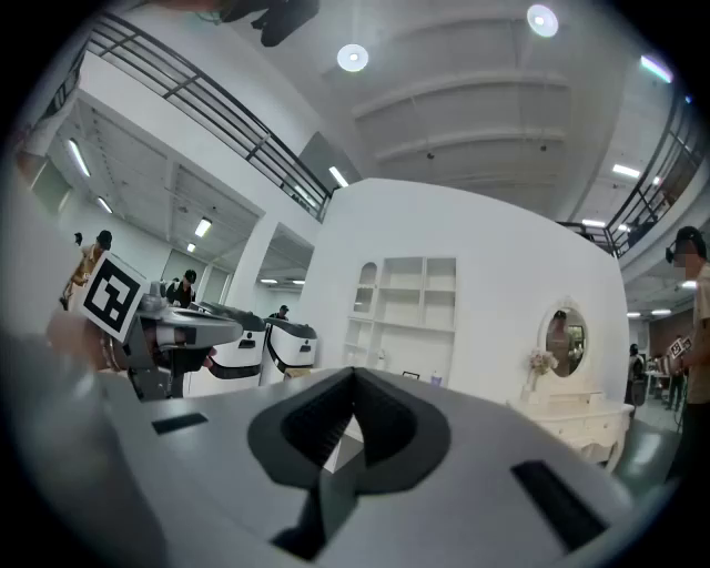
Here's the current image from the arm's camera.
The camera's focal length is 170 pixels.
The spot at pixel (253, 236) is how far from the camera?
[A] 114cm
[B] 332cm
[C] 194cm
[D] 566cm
[C]
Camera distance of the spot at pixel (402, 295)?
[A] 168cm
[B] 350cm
[A]
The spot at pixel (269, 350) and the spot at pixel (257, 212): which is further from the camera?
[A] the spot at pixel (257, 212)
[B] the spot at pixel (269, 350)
[A]
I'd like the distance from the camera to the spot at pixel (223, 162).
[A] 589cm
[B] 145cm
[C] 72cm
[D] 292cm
[B]
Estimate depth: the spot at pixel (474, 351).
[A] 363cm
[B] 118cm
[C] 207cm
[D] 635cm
[B]
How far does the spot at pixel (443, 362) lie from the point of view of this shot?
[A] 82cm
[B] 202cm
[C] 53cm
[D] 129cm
[D]
